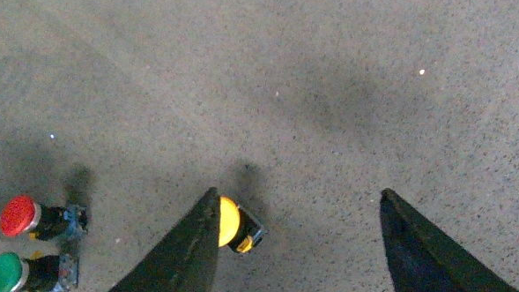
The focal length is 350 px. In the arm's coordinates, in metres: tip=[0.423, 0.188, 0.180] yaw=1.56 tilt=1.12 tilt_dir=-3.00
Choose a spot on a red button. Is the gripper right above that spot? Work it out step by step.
Red button: pixel (18, 214)
Spot straight below the gripper: (360, 291)
Error right in the image ≈ -0.310 m
Error up in the image ≈ 0.066 m
Image right, in the arm's axes = (cos(yaw), sin(yaw)) = (cos(1.56), sin(1.56)) = (0.011, 1.000)
Image up, in the arm's axes = (-sin(yaw), cos(yaw)) = (-1.000, 0.011)
Move = error right × image right + error up × image up = -0.310 × (0.011, 1.000) + 0.066 × (-1.000, 0.011) = (-0.069, -0.309) m
Target = tip + move = (0.423, 0.188) + (-0.069, -0.309) = (0.354, -0.121) m
Length of the move = √((-0.069)² + (-0.309)²) = 0.317 m
Lined up (within 0.02 m)? 0.317 ≥ 0.02, so no
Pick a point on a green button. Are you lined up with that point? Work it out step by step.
Green button: pixel (6, 269)
Spot straight below the gripper: (360, 291)
Error right in the image ≈ -0.304 m
Error up in the image ≈ 0.018 m
Image right, in the arm's axes = (cos(yaw), sin(yaw)) = (cos(1.56), sin(1.56)) = (0.011, 1.000)
Image up, in the arm's axes = (-sin(yaw), cos(yaw)) = (-1.000, 0.011)
Move = error right × image right + error up × image up = -0.304 × (0.011, 1.000) + 0.018 × (-1.000, 0.011) = (-0.021, -0.304) m
Target = tip + move = (0.423, 0.188) + (-0.021, -0.304) = (0.402, -0.116) m
Length of the move = √((-0.021)² + (-0.304)²) = 0.305 m
Lined up (within 0.02 m)? 0.305 ≥ 0.02, so no
